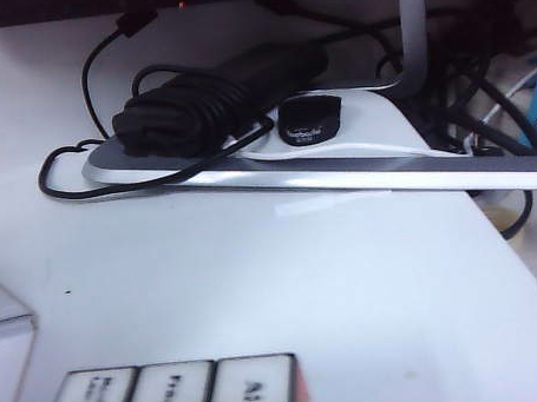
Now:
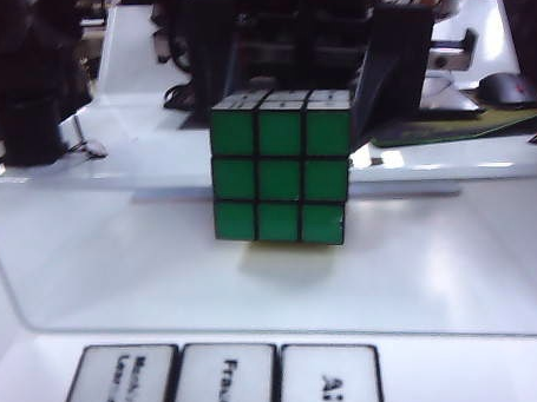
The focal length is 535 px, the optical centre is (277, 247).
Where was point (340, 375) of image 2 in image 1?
moved
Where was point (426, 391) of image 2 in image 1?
out of view
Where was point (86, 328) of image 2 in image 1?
out of view
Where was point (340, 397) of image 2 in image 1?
moved
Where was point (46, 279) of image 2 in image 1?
out of view
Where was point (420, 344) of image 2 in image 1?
out of view
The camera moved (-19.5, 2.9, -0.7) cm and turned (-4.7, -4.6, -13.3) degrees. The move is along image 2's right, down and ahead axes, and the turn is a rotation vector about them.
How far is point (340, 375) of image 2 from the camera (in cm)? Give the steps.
Match in image 1: it moved, so can't triangulate
Depth ~ 9.7 cm
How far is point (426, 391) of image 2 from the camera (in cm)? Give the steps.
Match in image 1: out of view, so can't triangulate
Depth ~ 17.1 cm
